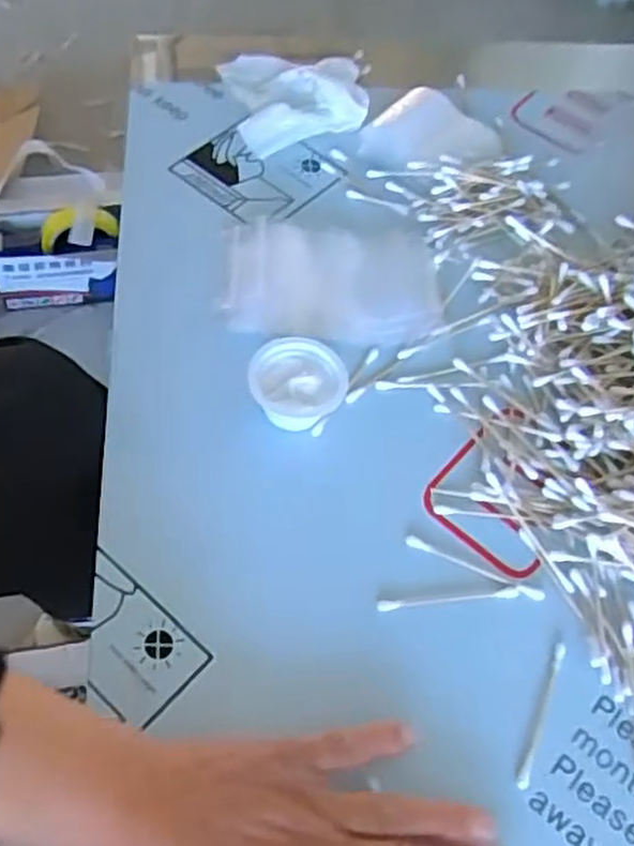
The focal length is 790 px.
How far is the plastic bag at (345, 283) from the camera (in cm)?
50.5
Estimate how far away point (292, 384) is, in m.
0.443
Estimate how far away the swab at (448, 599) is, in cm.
40.4
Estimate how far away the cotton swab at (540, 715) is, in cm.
37.8
